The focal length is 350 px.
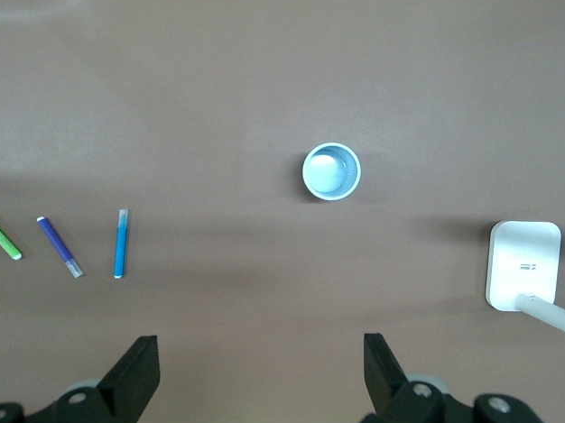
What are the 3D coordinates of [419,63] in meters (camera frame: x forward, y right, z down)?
(0.614, 0.242, -0.262)

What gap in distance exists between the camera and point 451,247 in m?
0.644

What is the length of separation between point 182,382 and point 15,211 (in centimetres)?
46.4

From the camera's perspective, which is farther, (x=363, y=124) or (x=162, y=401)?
(x=162, y=401)

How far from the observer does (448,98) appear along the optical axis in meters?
0.618

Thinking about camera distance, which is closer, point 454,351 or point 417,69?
point 417,69

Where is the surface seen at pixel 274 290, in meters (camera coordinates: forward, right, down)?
(0.664, -0.015, 0.151)

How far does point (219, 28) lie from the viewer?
61.9 centimetres

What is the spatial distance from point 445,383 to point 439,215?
33.2 centimetres

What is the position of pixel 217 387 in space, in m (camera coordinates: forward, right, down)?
(0.689, -0.128, 0.350)

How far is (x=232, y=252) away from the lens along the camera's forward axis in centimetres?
66.0

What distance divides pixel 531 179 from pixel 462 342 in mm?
330

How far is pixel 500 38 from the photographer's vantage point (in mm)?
604

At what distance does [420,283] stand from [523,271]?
0.602ft

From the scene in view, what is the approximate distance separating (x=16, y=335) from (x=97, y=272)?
216mm

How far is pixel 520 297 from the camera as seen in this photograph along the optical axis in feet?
2.051

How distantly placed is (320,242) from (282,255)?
0.075 metres

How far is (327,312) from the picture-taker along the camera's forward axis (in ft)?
2.182

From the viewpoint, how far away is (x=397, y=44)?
24.08 inches

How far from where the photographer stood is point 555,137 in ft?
2.027

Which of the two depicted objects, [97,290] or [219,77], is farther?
[97,290]
